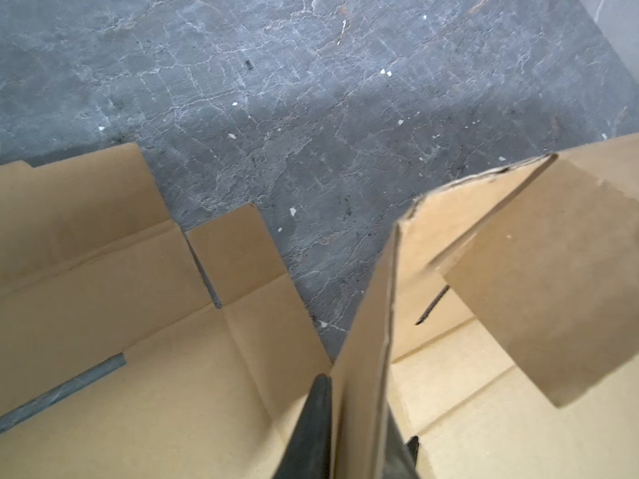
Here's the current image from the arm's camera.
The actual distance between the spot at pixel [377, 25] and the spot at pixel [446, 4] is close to 0.121 metres.
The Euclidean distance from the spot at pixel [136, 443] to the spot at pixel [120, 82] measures 0.209 metres.
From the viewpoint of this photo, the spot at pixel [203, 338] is 0.192 metres away.
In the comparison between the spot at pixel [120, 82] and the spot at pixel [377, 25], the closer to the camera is the spot at pixel [120, 82].
